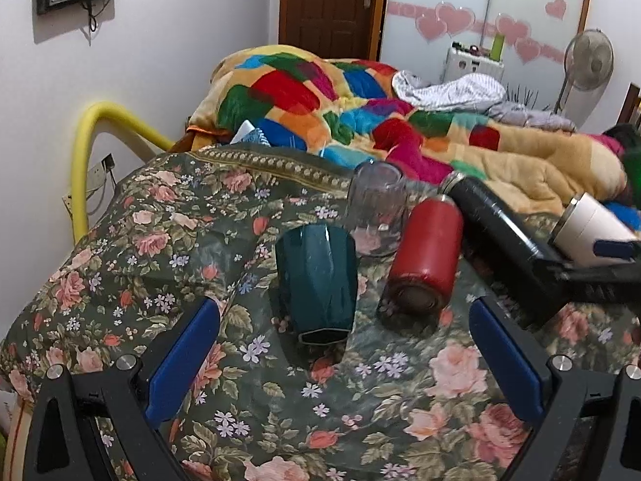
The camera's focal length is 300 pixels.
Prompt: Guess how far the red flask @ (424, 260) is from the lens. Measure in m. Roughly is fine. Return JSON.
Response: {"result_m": 0.25}

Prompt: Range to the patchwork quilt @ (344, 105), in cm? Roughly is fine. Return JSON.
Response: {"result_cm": 85}

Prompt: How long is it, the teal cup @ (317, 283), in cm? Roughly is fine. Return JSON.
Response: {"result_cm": 10}

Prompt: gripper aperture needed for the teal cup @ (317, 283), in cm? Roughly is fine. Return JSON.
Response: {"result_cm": 7}

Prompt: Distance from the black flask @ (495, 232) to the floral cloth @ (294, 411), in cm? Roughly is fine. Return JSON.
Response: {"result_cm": 26}

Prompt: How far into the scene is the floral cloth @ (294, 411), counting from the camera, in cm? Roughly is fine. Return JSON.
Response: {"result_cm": 20}

